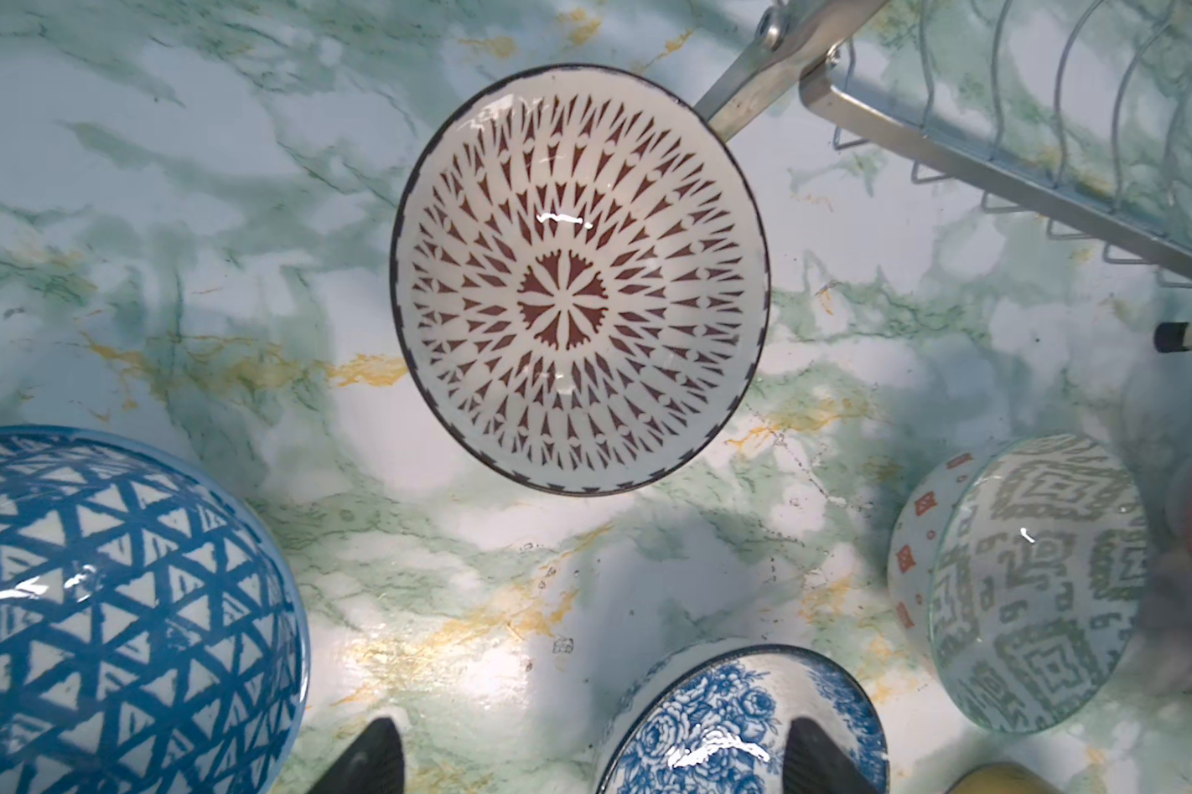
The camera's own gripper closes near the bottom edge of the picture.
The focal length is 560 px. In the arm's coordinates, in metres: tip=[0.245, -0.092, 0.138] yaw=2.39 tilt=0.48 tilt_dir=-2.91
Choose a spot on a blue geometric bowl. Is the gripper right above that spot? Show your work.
Blue geometric bowl: at (33, 636)
Where the gripper would land: (487, 541)
Gap right in the picture: about -0.140 m
Gap up in the picture: about -0.014 m
Picture right, in the arm's axes = (cos(yaw), sin(yaw)) = (cos(2.39), sin(2.39)) = (-0.731, 0.683)
Picture up, in the arm's axes = (-sin(yaw), cos(yaw)) = (-0.683, -0.731)
Move = gap right * picture right + gap up * picture up = -0.140 * (-0.731, 0.683) + (-0.014) * (-0.683, -0.731) = (0.112, -0.085) m
Target = tip + move = (0.245, -0.092) + (0.112, -0.085) = (0.357, -0.177) m
Distance to move = sqrt(0.112^2 + (-0.085)^2) = 0.141 m
Lined up (within 0.02 m)? 0.141 >= 0.02, so no
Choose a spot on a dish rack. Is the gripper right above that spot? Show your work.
Dish rack: at (1139, 95)
Where the gripper would land: (487, 541)
Gap right in the picture: about 0.346 m
Gap up in the picture: about 0.201 m
Picture right, in the arm's axes = (cos(yaw), sin(yaw)) = (cos(2.39), sin(2.39)) = (-0.731, 0.683)
Picture up, in the arm's axes = (-sin(yaw), cos(yaw)) = (-0.683, -0.731)
Move = gap right * picture right + gap up * picture up = 0.346 * (-0.731, 0.683) + 0.201 * (-0.683, -0.731) = (-0.390, 0.089) m
Target = tip + move = (0.245, -0.092) + (-0.390, 0.089) = (-0.145, -0.003) m
Distance to move = sqrt((-0.390)^2 + 0.089^2) = 0.400 m
Lined up (within 0.02 m)? 0.400 >= 0.02, so no
